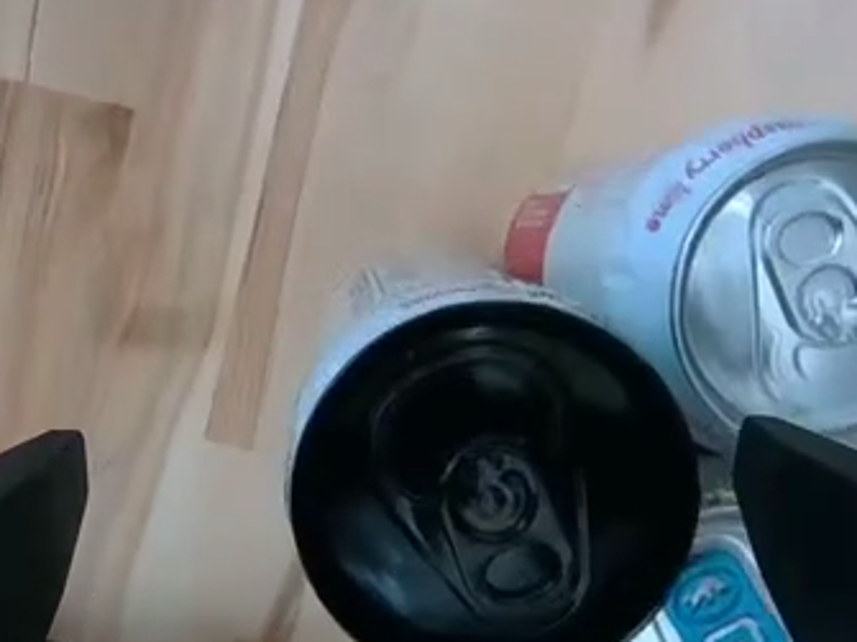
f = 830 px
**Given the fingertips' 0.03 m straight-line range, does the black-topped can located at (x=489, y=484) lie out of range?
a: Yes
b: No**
b

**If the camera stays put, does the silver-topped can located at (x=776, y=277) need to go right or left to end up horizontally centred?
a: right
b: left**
b

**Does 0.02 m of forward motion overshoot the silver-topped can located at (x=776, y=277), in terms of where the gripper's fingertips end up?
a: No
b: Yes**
a

